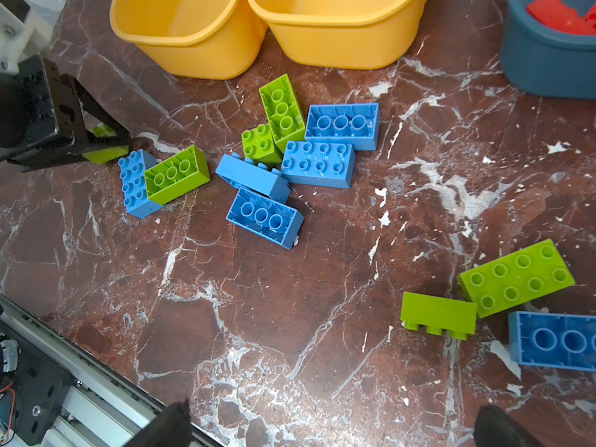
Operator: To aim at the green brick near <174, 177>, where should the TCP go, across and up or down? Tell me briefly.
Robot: Shift it 155 mm to the left and 17 mm up.
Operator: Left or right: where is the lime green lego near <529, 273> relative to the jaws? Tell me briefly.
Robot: Right.
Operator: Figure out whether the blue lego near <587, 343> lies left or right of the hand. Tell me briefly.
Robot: I'm going with right.
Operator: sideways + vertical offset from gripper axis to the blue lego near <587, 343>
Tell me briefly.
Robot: Move 167 mm to the right and 45 mm down.
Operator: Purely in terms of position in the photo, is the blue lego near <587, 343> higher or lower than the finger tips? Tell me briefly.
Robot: In the photo, the blue lego near <587, 343> appears higher than the finger tips.
